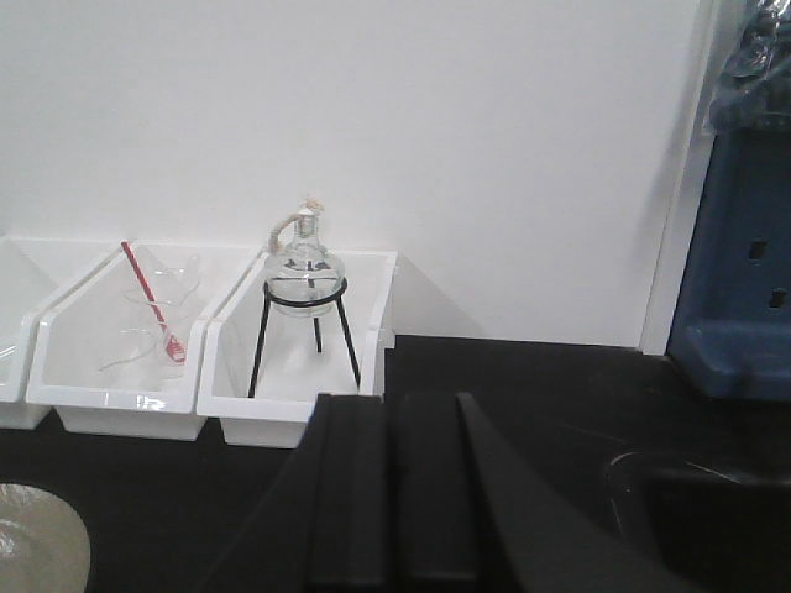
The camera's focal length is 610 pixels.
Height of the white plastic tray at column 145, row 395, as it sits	10.9 cm.
